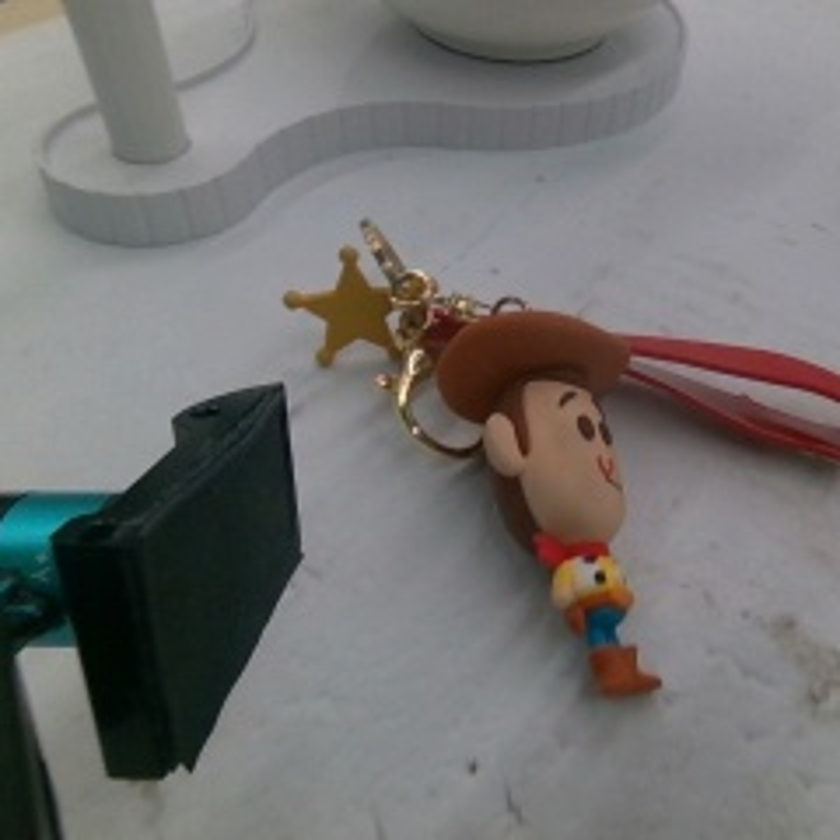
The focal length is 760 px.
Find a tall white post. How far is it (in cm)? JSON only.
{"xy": [117, 33], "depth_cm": 18.4}
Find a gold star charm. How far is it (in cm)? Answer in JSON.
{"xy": [355, 306], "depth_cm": 17.2}
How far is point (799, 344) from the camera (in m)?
0.201
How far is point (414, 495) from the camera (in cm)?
15.7
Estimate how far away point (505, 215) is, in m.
0.227
